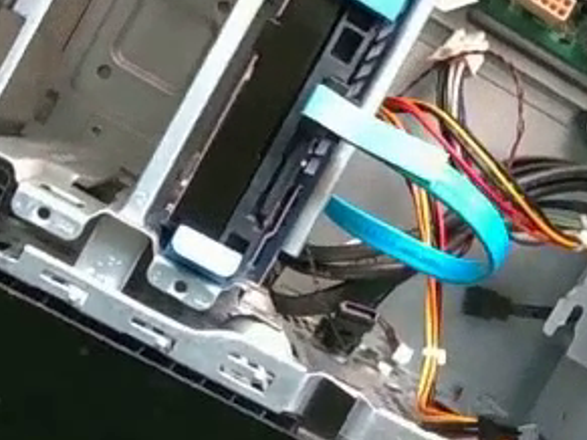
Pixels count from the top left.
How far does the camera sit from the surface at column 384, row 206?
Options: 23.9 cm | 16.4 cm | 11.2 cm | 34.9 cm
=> 34.9 cm
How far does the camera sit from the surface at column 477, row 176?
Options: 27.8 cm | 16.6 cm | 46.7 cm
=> 27.8 cm
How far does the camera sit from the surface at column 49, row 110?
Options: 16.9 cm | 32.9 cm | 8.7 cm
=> 32.9 cm
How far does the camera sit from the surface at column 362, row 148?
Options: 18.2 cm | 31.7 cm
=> 18.2 cm
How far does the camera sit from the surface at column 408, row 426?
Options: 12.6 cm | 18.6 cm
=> 18.6 cm
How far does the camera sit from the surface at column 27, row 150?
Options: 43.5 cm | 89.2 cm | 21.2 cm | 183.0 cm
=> 21.2 cm
